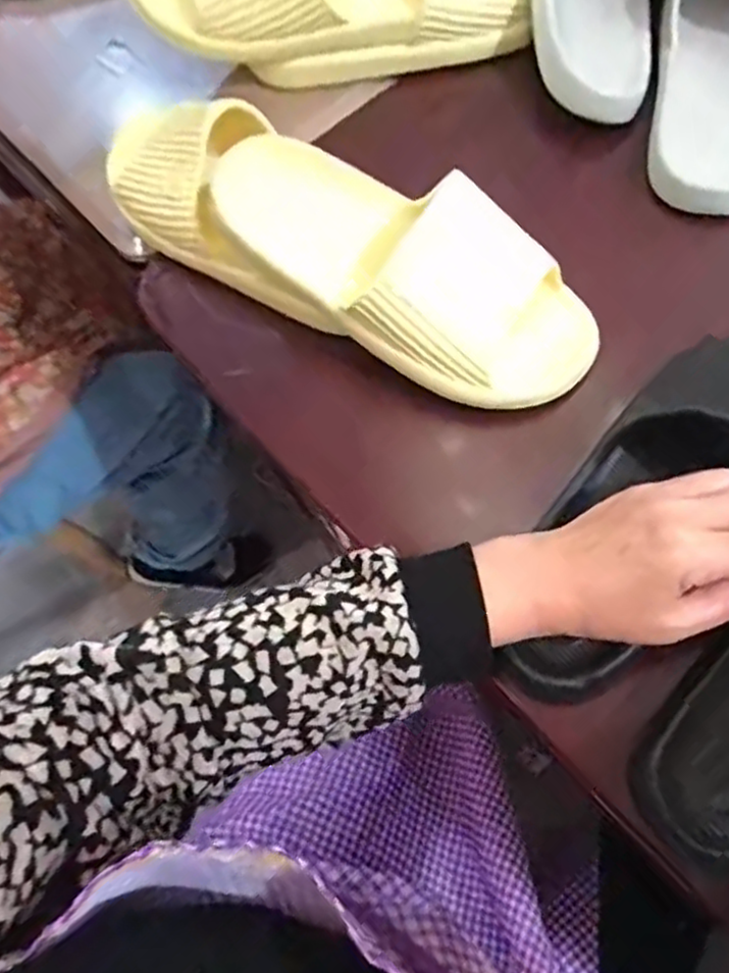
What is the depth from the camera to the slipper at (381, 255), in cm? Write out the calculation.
Edges: (259, 133), (569, 391)
Real span across the view ≈ 24.4 cm
Span in the image = √((569 − 259)² + (391 − 133)²) = 403 px
Focal length ≈ 730 px
Distance = focal length × real span / span in the image = 730 × 24.4 / 403 = 44.2 cm
